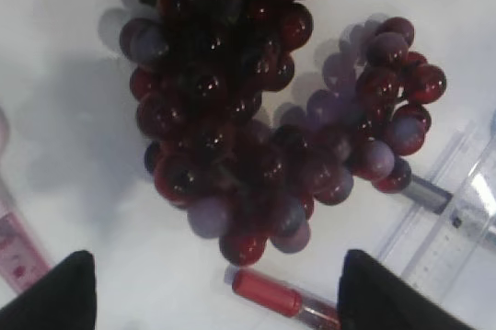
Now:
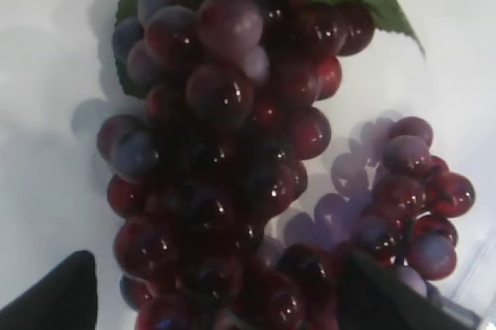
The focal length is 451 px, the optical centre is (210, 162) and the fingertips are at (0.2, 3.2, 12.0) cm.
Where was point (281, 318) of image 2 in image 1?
[268, 177]
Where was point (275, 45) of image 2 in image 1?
out of view
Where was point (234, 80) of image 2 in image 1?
out of view
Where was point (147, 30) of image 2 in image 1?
out of view
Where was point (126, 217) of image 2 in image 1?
[144, 95]
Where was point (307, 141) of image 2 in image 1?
[292, 32]
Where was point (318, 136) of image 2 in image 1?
[301, 27]
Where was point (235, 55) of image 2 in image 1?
out of view
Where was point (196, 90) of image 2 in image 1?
out of view
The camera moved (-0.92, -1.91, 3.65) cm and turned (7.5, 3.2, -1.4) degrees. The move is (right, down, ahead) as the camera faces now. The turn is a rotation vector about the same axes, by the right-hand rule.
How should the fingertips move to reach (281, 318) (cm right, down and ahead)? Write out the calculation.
In image 1: (268, 177)
Lens distortion: small
Without the rotation = (268, 177) rotated by (-7.5, -3.2, 1.4) degrees = (242, 238)
Shift in y = 238 - 318 = -80 px
Pixels from centre = 238 - 162 = 76 px
Depth = (focal length * move down - pixels from centre * move ahead) / shift = (451 * (-1.91) - 76 * 3.65) / (-80) = (-861.41 - 277.4) / (-80) = -1138.81 / (-80) = 14.2 cm
Right of the camera = (x - centre x) * depth / focal length = (281 - 210) * 14.2 / 451 = 2.2 cm
Down from the camera = (y - centre y) * depth / focal length = (318 - 162) * 14.2 / 451 = 4.9 cm
From the fingertips = (right, down, depth) - fingertips = (2.2, 4.9, 14.2) - (0.2, 3.2, 12.0) = (2.0, 1.7, 2.2) cm
Between the fingers? no
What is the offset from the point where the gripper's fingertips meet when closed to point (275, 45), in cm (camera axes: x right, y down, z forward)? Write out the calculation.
In image 1: out of view, so can't triangulate
Depth by eye ~ 14.5 cm
Right of the camera = (x - centre x) * depth / focal length = (275 - 210) * 14.5 / 451 = 2.1 cm
Down from the camera = (y - centre y) * depth / focal length = (45 - 162) * 14.5 / 451 = -3.8 cm
From the fingertips = (right, down, depth) - fingertips = (2.1, -3.8, 14.5) - (0.2, 3.2, 12.0) = (1.9, -7.0, 2.5) cm
Between the fingers? no
